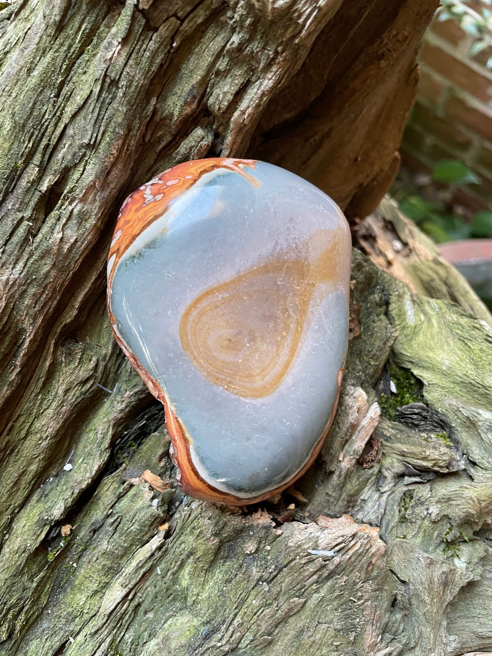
Operator: Tell me the distance from the viewpoint to the green leaf located at 454,173. In cm, please. Leave out the unit.
Robot: 61.5
